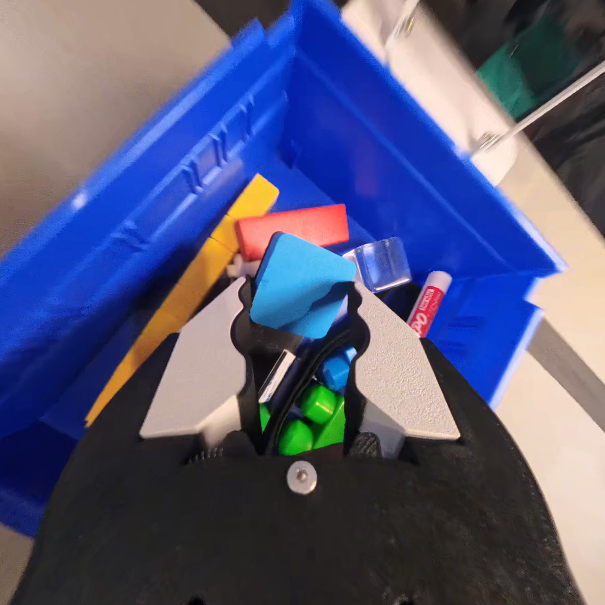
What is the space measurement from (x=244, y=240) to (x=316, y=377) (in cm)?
12.1

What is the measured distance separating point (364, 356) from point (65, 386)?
7.85 inches

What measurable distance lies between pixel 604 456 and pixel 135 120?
0.595 m

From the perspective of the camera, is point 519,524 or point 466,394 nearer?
point 519,524

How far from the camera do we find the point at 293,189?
0.218 meters

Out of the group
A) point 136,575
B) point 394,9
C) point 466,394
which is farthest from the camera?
point 394,9

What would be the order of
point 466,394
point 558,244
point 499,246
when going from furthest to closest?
point 558,244
point 499,246
point 466,394

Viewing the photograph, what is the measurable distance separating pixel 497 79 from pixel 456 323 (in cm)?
174.1

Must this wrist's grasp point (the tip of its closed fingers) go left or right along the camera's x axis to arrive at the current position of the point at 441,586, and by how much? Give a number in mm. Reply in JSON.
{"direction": "right", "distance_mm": 22}

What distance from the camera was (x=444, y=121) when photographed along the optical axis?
261mm

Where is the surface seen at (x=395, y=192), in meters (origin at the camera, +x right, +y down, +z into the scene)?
(0.066, -0.079, 0.181)

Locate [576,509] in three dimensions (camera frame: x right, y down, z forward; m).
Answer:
(0.309, 0.234, 0.287)

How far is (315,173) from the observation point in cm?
21.2

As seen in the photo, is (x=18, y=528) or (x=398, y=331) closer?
(x=398, y=331)

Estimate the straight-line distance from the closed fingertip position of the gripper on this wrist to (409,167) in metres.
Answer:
0.099

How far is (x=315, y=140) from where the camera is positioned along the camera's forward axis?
0.184m

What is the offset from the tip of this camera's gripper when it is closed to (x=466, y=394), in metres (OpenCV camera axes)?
(0.047, 0.041, -0.081)

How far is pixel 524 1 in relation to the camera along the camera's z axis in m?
1.272

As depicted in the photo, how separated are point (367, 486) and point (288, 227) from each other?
0.163 m

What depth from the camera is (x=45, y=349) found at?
0.420 ft

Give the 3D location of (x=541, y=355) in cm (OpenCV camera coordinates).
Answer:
(27.1, 6.0, 28.8)

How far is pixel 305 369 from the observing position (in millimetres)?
203

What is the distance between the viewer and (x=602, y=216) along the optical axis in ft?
5.409

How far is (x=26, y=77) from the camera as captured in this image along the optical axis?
0.175 m

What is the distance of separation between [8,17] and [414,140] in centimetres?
28.5

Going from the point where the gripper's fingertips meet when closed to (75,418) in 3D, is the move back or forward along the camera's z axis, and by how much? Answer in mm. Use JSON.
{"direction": "forward", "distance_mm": 19}

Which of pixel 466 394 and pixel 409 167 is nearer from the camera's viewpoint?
pixel 466 394
